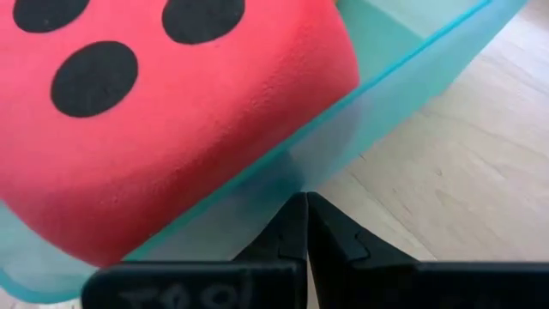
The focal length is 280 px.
the spot at pixel x=154, y=157 depth value ... 7.0 cm
closer one (the spot at pixel x=444, y=106, the spot at pixel x=447, y=236) ... the spot at pixel x=447, y=236
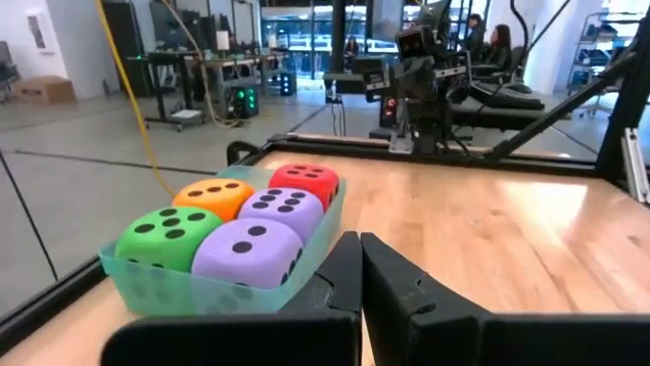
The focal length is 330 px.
the spot at pixel x=609, y=30 depth value ... 500.0 cm
closer one (the spot at pixel x=235, y=47, the spot at pixel x=170, y=47) ... the spot at pixel x=170, y=47
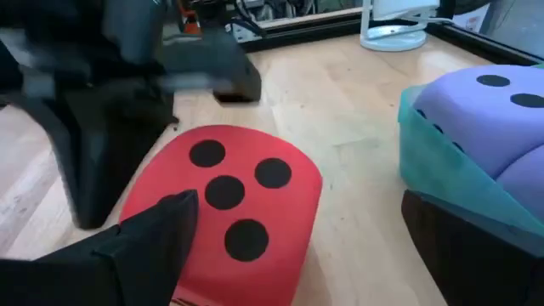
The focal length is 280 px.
the spot at pixel x=387, y=274 depth value ... 16.1 cm
closer one (the spot at pixel x=272, y=25, the spot at pixel x=412, y=28) ... the spot at pixel x=412, y=28
